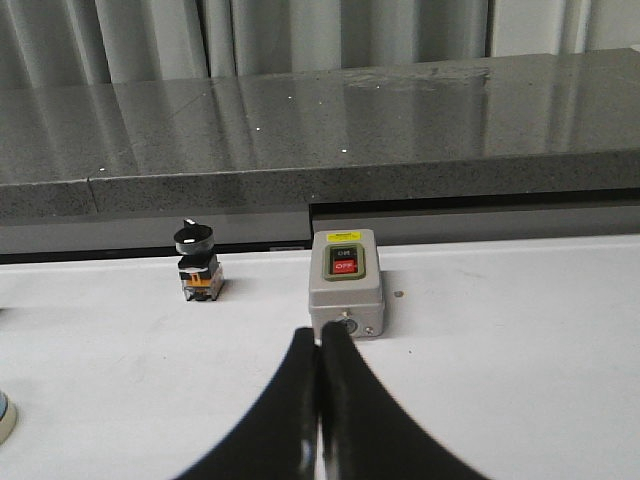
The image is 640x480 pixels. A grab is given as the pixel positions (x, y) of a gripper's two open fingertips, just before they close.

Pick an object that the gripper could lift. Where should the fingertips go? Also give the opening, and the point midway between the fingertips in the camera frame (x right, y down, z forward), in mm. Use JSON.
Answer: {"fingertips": [[165, 259], [227, 246]], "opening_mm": 56, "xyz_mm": [-110, 23, 453]}

